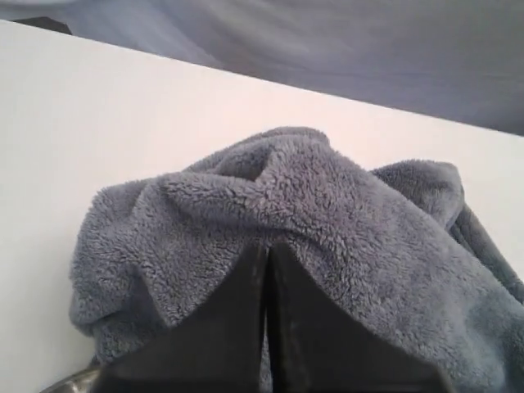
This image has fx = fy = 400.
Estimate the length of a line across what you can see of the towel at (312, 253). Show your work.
Real size ≈ 28.6 cm
Edges: (79, 235), (511, 270)
Apparent size = √((511 − 79)² + (270 − 235)²) = 433 px
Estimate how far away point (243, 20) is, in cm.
100.2
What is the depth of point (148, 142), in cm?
39.8
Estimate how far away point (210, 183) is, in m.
0.207
